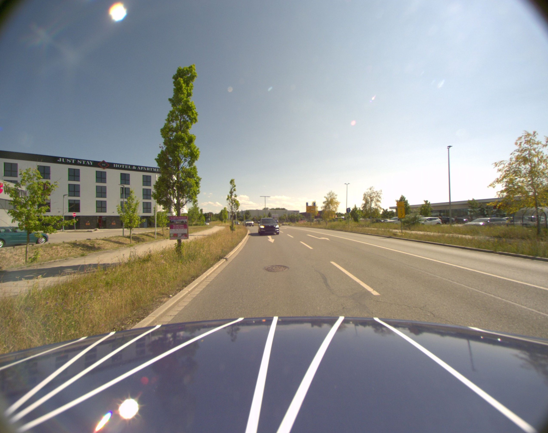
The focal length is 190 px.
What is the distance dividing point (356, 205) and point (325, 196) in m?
7.21

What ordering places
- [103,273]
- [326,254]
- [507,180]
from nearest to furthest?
1. [103,273]
2. [326,254]
3. [507,180]

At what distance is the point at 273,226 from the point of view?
18074 mm

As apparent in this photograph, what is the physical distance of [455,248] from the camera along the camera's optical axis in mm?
9663

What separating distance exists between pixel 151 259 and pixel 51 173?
50.8m

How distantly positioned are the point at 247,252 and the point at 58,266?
683 cm

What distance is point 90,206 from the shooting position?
1629 inches

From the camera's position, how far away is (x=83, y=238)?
20.3 meters

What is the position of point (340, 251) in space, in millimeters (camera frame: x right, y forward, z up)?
(3177, 9220, -1675)

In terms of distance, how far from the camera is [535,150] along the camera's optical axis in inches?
494

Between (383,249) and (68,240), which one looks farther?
(68,240)

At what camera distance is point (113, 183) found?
43.4 meters

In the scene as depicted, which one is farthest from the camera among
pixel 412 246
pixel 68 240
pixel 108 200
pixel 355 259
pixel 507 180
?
pixel 108 200

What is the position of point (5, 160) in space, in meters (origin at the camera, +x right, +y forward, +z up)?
(-48.24, 35.91, 9.97)

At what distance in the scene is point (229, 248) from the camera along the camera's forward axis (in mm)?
9779

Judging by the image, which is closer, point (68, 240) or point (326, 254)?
point (326, 254)

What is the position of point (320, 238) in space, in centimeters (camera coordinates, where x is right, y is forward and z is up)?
(367, 1514, -170)

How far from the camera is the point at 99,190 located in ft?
139

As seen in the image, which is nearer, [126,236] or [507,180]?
[507,180]

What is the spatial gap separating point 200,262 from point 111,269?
2882 mm

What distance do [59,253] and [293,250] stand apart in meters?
16.8

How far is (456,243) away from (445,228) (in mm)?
8814

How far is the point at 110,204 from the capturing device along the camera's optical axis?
42.9 m
